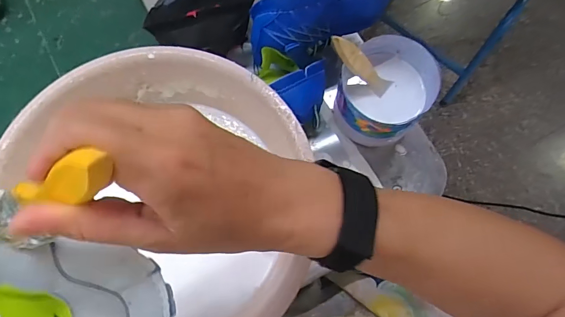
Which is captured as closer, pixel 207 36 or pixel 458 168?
pixel 207 36

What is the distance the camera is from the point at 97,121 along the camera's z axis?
0.527 ft

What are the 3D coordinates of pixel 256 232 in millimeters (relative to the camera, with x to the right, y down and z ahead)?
(-13, 38, 200)

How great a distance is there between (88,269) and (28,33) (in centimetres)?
47.5

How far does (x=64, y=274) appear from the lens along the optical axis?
267 millimetres

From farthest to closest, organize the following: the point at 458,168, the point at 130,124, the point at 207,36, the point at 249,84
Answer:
the point at 458,168 → the point at 207,36 → the point at 249,84 → the point at 130,124

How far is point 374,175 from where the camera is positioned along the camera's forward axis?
1.585ft

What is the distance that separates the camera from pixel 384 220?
23.0cm

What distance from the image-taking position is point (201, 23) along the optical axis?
0.471 m

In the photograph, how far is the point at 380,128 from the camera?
432 millimetres

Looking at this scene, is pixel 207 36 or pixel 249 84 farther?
pixel 207 36

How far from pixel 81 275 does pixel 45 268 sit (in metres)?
0.025

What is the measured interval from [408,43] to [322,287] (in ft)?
1.076

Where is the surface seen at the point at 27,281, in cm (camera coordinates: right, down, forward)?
(-16.1, 7.8, 24.8)

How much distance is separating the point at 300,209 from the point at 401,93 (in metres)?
0.298

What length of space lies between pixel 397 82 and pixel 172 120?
13.77 inches

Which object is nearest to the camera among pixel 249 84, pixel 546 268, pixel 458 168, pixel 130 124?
pixel 130 124

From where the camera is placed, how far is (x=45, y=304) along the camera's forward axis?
24.7 centimetres

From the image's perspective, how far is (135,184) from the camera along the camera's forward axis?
0.526ft

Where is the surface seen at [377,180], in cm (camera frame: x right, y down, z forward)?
(11.8, 2.8, 48.3)

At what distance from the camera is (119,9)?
0.592 metres

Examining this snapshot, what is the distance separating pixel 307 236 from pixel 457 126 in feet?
4.120

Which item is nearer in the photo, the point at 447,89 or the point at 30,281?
the point at 30,281
